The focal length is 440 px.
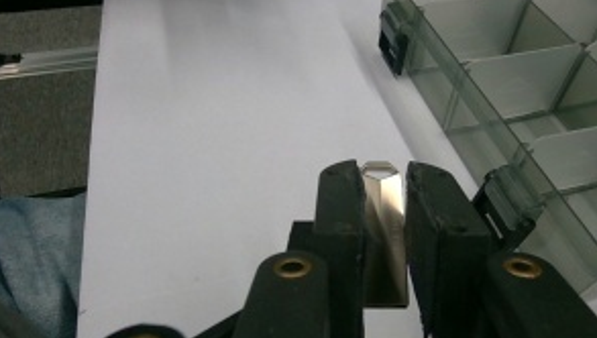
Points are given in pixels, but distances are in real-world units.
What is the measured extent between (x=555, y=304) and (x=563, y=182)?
0.148 meters

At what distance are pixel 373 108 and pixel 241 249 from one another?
4.03 inches

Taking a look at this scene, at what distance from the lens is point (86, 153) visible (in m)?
1.129

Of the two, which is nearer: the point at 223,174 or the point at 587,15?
the point at 223,174

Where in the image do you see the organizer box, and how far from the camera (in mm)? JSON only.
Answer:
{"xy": [587, 82], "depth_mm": 193}

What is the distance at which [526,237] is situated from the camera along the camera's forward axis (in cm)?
15.5

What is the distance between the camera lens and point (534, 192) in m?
0.147

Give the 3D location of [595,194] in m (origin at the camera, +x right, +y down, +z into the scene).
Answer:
(0.135, 0.012, 0.187)

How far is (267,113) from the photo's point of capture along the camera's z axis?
23.1cm

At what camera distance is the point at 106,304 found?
16.9 centimetres

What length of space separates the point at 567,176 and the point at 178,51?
0.708ft

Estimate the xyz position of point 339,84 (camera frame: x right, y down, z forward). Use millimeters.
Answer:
(23, -47, 244)

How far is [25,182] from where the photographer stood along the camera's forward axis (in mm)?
1084

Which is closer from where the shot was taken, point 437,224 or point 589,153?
point 437,224

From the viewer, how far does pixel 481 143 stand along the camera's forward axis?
0.593ft

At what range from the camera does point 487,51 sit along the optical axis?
24.5 cm

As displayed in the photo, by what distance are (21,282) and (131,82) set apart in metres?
0.134

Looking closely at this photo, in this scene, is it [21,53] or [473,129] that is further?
[21,53]
